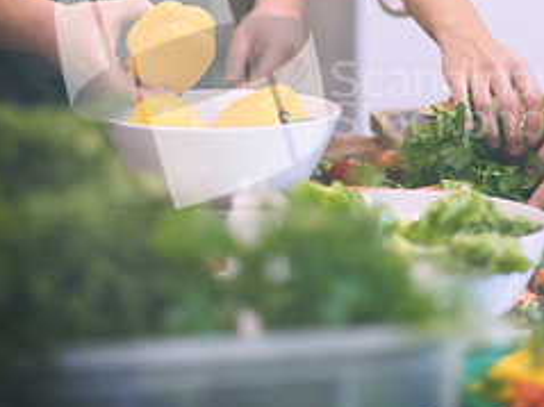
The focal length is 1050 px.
Distance from camera to the green herb bunch near <490, 171>: does it exceed 60 inches? No.
Please determine how far apart the white bowl near <226, 148> and the green herb bunch near <490, 171> are. In inches, please. 14.1 inches.
From the camera, how far is the white bowl near <226, 148>, in inches? 39.2 inches.
Give the 3D distance separating the spot at <51, 167> and the yellow bell pepper near <171, 46>. In inches, please. 17.9 inches.
Is it the spot at <103, 269> or the yellow bell pepper near <171, 46> that's closer to the camera? The spot at <103, 269>.
Tell me the distance from the camera to the spot at <51, 167>. In inches, please. 24.2 inches.
